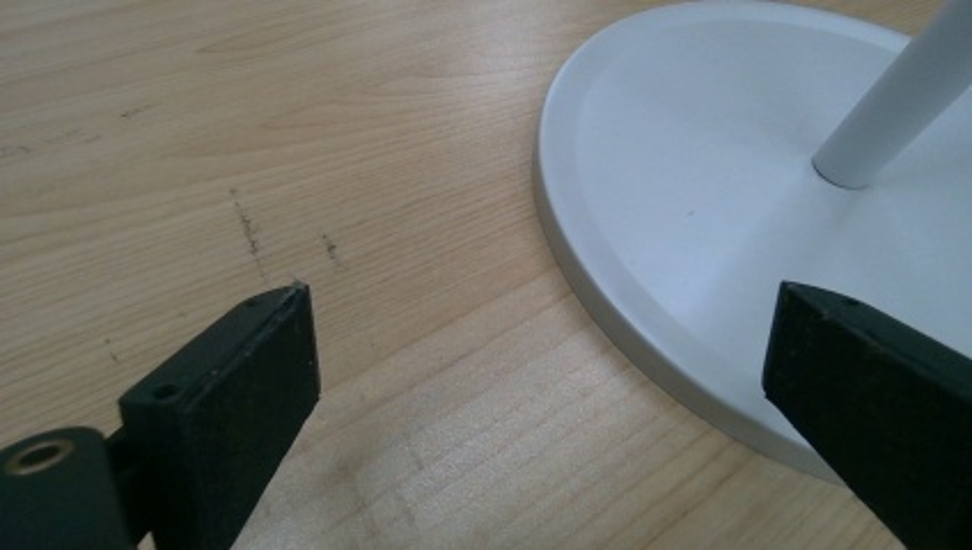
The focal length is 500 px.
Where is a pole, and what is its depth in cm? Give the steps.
Pixel: (895, 104)
Endpoints: (884, 76), (929, 121)
Span in pixels = √((929 - 884)² + (121 - 76)²) = 64 px
Actual span ≈ 1.8 cm
Depth = focal length · actual span / span in pixels = 500 · 1.8 / 64 = 14.1 cm
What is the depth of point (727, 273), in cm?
14.7
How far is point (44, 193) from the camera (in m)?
0.160
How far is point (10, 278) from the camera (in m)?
0.143
